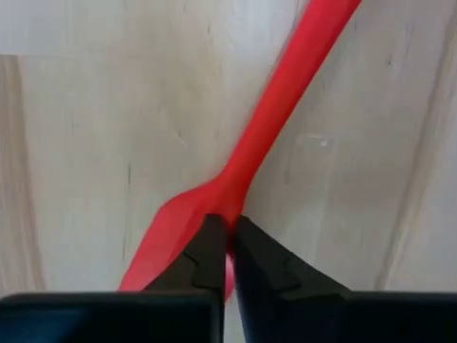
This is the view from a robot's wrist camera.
1. How far away is the red spatula at (264, 134) from the hand's fingertips? I need it in centimetres. No need to be exact.
4
